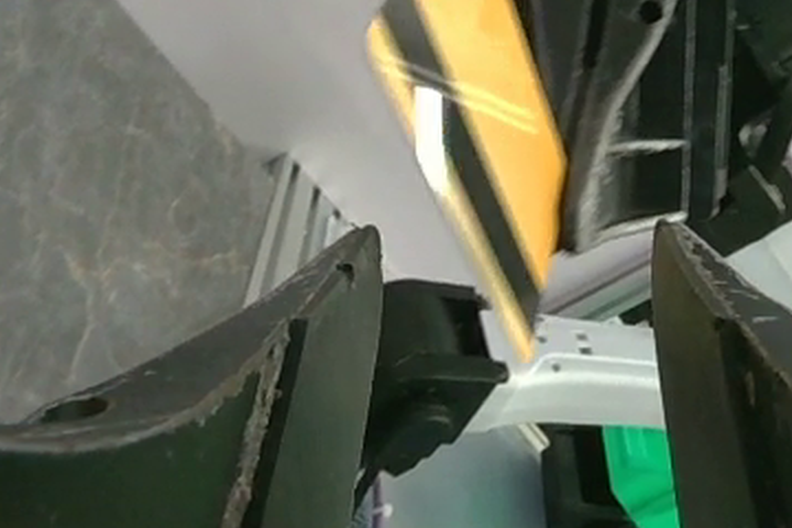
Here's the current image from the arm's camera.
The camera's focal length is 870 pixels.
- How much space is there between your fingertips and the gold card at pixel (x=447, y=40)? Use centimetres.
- About 3.8 centimeters.
